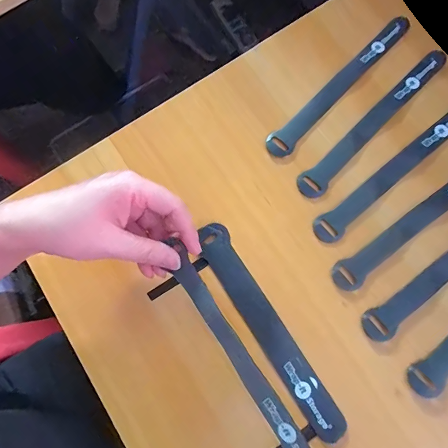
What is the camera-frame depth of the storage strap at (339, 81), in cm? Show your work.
Edge pixels: (406, 18), (270, 154)
True span across the view ≈ 19.6 cm
Span in pixels = √((406 - 270)² + (154 - 18)²) = 192 px
Focal length ≈ 350 px
Distance = focal length · true span / span in pixels = 350 · 19.6 / 192 = 35.7 cm
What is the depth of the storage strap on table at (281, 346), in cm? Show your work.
Edge pixels: (205, 227), (337, 440)
True span across the view ≈ 21.3 cm
Span in pixels = √((337 - 205)² + (440 - 227)²) = 251 px
Distance = focal length · true span / span in pixels = 350 · 21.3 / 251 = 29.7 cm
